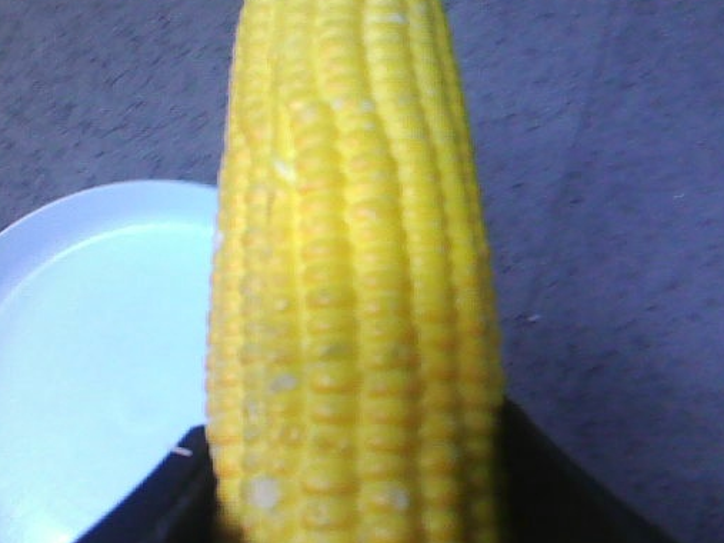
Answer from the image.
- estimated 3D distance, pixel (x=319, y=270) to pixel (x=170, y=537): 0.037 m.
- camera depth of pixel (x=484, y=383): 0.100 m.
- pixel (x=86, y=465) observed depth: 0.272 m.
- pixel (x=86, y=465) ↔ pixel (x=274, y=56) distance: 0.216 m.
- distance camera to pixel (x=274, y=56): 0.111 m.
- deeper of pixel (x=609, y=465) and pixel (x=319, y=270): Pixel (x=609, y=465).
